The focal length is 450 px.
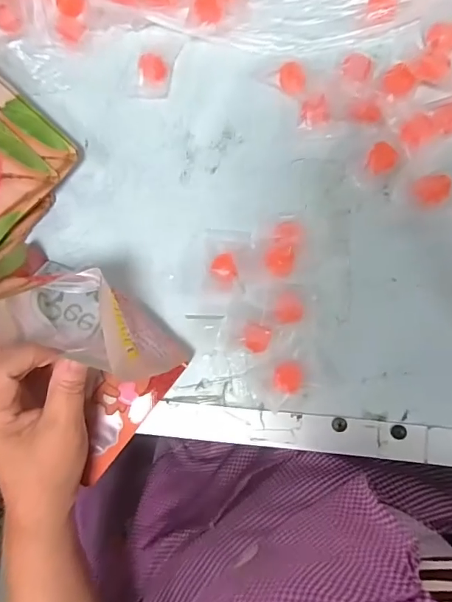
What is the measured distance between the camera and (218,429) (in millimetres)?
324

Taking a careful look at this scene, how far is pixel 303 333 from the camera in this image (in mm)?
320

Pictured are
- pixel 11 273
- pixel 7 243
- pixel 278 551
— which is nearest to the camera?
pixel 278 551

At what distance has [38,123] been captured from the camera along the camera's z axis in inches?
13.31

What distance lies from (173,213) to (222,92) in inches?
3.93

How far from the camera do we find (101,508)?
1.560ft

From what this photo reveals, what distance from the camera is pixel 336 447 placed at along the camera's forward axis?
31.5 centimetres

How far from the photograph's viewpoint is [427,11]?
0.323m

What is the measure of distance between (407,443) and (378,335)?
74mm

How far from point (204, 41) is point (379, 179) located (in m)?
0.168

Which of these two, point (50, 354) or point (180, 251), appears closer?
point (50, 354)

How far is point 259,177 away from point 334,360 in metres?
0.143

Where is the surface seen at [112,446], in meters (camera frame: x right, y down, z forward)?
(-0.084, 0.107, 0.337)

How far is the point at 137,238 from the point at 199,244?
48 mm

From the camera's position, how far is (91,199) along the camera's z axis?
347 mm

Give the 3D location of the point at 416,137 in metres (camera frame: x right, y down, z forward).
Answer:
(0.128, -0.110, 0.305)

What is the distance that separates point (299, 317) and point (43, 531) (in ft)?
0.714

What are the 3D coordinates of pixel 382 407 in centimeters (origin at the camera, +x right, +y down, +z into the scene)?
(10.7, 7.3, 31.7)

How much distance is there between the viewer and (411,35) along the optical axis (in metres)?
0.331

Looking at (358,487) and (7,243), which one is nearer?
(358,487)

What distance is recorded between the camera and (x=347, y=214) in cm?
32.2

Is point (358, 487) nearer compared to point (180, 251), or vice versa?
point (358, 487)

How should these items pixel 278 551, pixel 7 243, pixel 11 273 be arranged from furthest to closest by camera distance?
pixel 7 243
pixel 11 273
pixel 278 551
